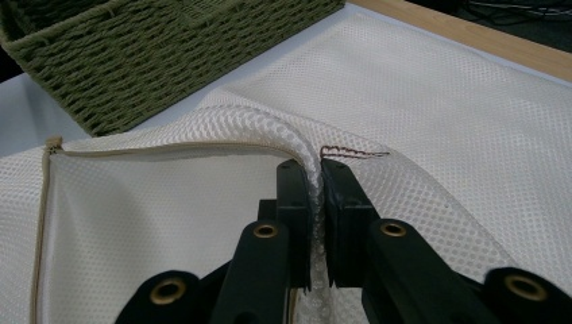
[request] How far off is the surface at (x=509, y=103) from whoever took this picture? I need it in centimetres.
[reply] roughly 25.4 cm
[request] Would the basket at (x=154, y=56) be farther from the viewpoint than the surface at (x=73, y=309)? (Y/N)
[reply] Y
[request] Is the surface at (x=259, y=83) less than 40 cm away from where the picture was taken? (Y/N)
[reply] Y
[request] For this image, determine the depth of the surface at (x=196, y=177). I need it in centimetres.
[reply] roughly 24.1 cm
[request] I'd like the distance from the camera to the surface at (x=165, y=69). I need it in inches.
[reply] roughly 12.6 in
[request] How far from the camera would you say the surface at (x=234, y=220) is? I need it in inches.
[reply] roughly 8.8 in
